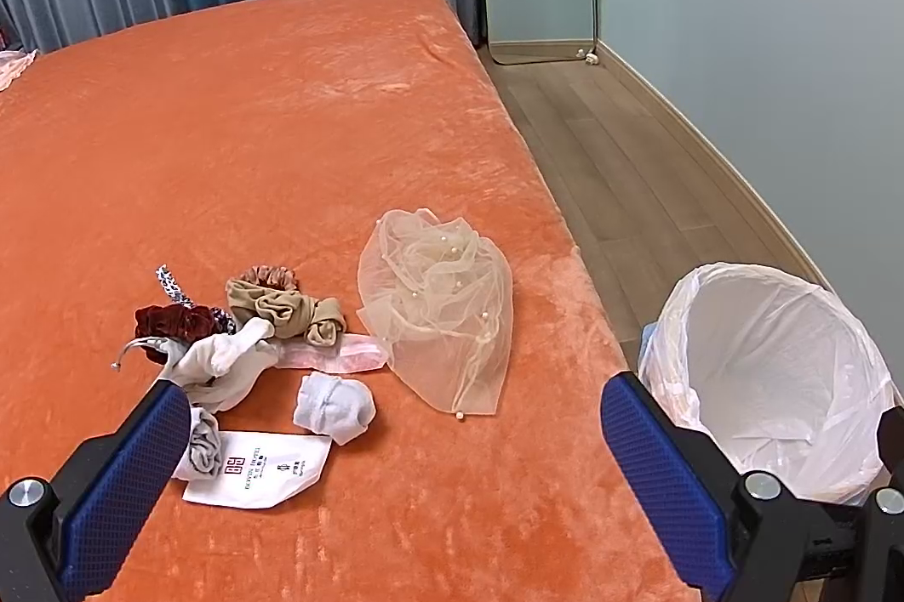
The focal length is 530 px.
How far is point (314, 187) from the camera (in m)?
0.65
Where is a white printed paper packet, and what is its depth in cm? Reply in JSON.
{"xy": [263, 467], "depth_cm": 35.8}
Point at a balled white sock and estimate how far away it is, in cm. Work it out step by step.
Pixel: (334, 406)
Edge pixels: (296, 399), (373, 418)
Span in the image = √((373 − 296)² + (418 − 399)²) = 79 px
Physical span ≈ 5.8 cm
Distance = focal length × physical span / span in the image = 530 × 5.8 / 79 = 38.9 cm
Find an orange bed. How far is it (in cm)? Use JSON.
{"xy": [219, 151], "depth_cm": 76.0}
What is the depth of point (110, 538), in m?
0.07
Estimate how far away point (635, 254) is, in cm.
117.2
